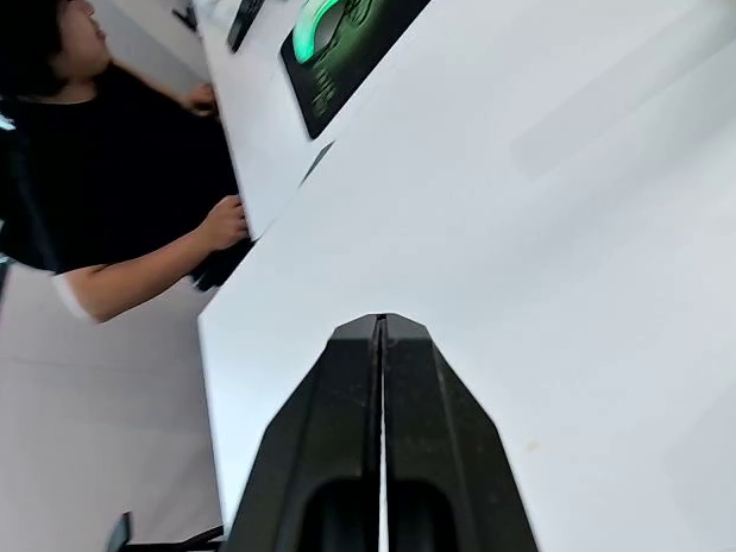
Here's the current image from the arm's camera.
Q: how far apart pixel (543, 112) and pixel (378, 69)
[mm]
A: Roughly 232 mm.
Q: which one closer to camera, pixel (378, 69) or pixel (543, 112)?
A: I'd say pixel (543, 112).
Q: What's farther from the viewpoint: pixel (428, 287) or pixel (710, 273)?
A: That would be pixel (428, 287).
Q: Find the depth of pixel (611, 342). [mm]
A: About 196 mm from the camera.
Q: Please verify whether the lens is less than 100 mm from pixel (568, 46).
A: No.
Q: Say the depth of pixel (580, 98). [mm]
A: Looks like 251 mm.
